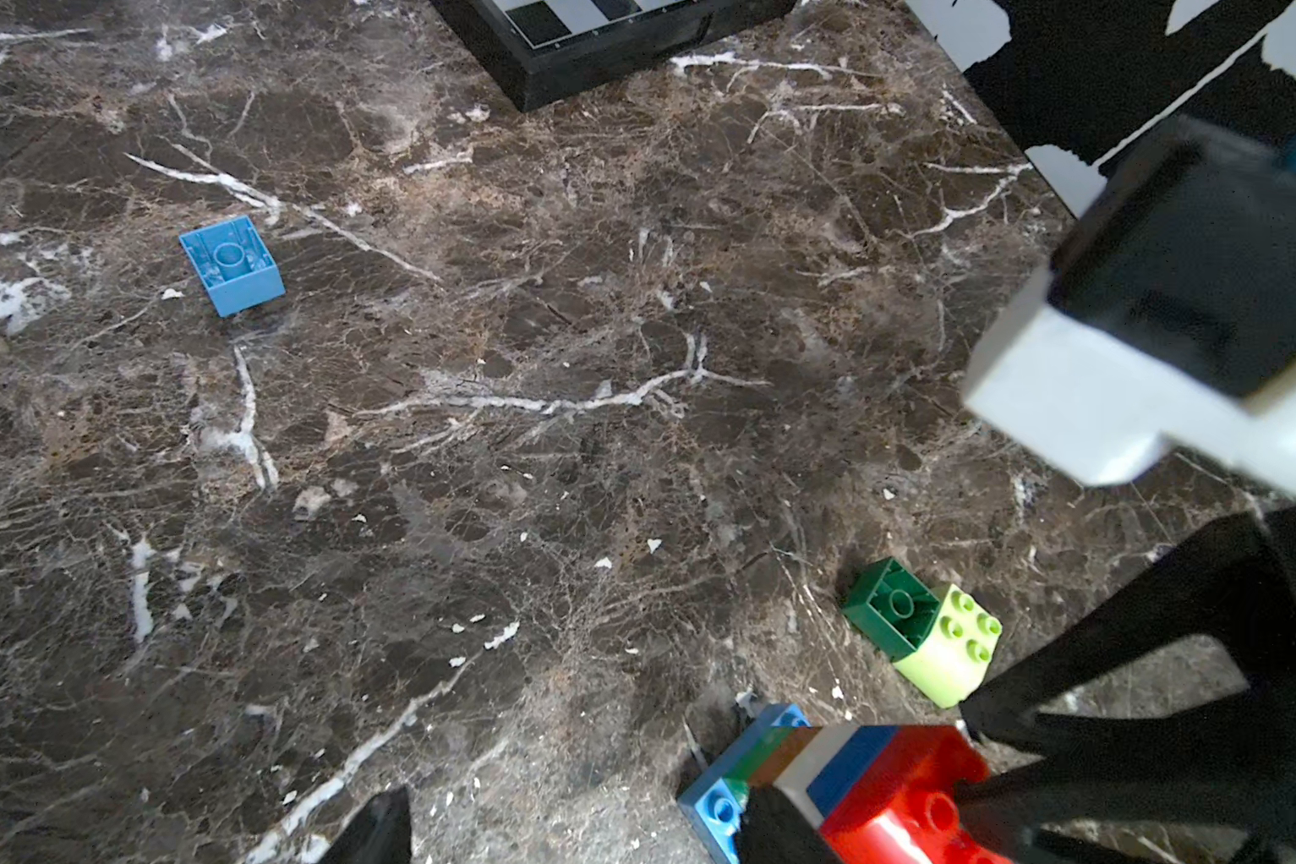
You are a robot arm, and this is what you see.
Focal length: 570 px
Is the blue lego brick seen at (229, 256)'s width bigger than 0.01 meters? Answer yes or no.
Yes
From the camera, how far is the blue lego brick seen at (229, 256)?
271 millimeters
